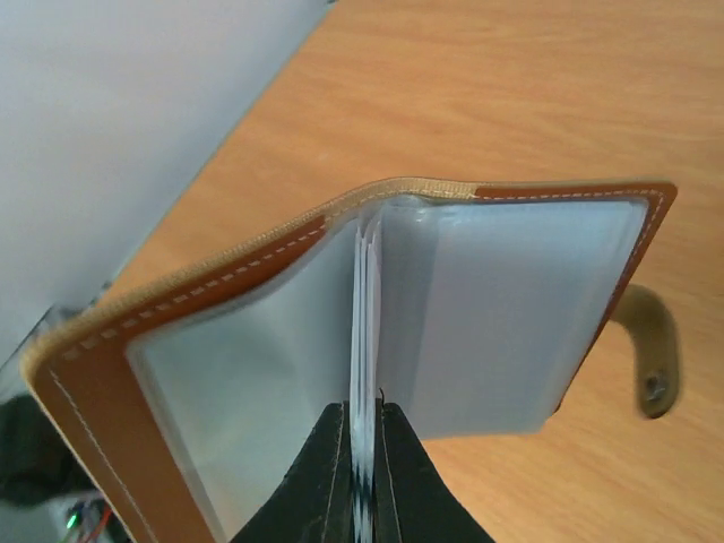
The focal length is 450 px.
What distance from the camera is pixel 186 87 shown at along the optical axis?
27.09 inches

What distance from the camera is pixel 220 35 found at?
0.693 metres

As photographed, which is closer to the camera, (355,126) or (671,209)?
(671,209)

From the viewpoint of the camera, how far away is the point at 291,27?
0.775m

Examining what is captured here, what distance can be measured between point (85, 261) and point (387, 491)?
762mm

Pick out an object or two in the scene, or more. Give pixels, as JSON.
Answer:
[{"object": "spread-open card holder", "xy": [475, 307]}]

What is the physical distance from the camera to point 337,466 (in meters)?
0.068

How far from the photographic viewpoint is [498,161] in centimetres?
46.0

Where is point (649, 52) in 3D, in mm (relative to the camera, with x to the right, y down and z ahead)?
(292, -217, 441)

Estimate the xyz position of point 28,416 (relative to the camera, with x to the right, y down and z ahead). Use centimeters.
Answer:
(-29.8, 13.4, 39.7)

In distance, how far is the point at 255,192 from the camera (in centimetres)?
60.4

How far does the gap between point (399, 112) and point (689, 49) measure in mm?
298

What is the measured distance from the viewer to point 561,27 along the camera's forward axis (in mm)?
504

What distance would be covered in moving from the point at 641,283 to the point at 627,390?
0.287 ft

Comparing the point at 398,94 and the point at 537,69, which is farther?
the point at 398,94

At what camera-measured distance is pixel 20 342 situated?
673 mm

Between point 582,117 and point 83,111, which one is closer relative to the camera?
point 582,117

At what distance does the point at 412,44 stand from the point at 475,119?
7.18 inches
